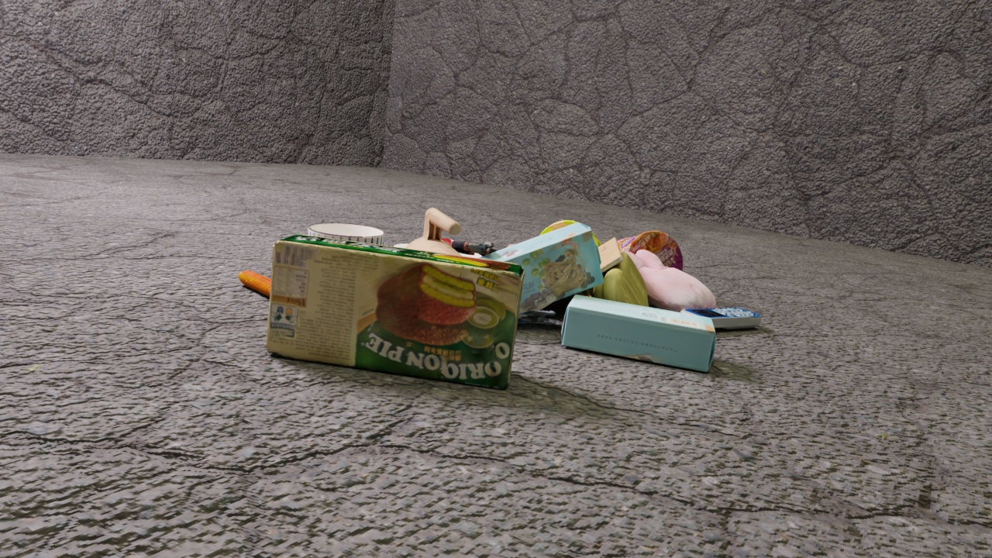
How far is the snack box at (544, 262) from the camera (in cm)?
89.6
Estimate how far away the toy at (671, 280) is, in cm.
109.6
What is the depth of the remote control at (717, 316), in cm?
102.8
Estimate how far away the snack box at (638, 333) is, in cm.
84.4
